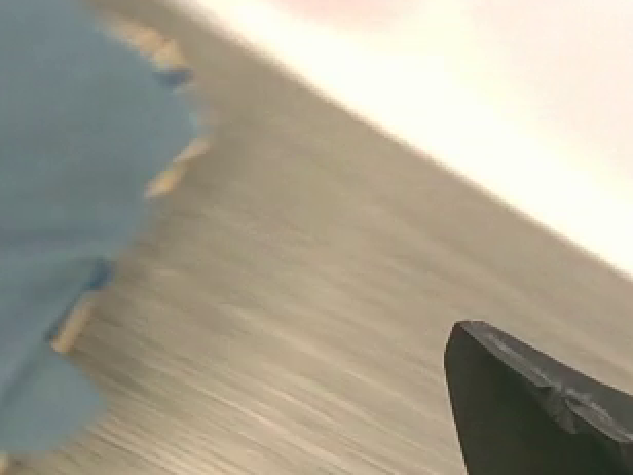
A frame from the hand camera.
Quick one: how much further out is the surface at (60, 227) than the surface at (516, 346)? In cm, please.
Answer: 12.6
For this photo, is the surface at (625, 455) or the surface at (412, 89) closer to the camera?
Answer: surface at (625, 455)
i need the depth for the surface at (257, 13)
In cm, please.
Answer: 37.6
